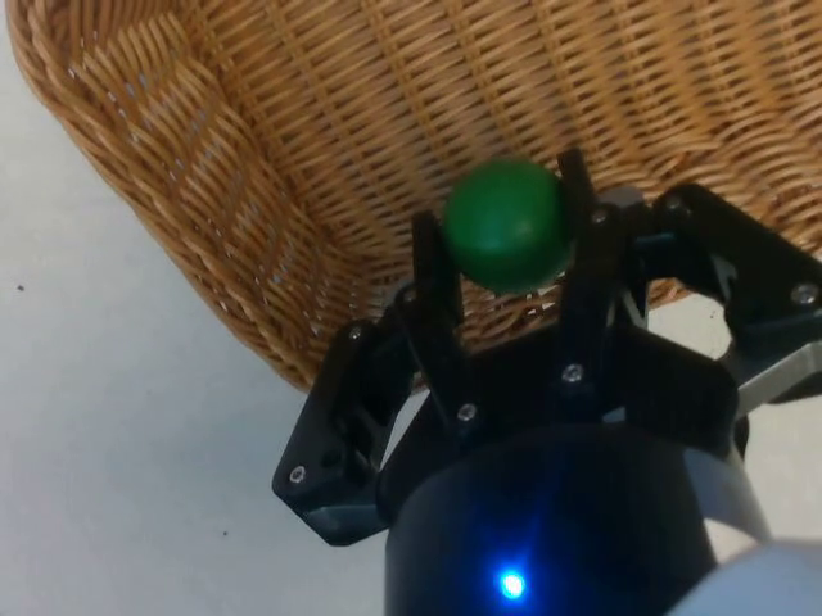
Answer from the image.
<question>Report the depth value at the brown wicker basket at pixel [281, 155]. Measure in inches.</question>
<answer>11.4 inches</answer>
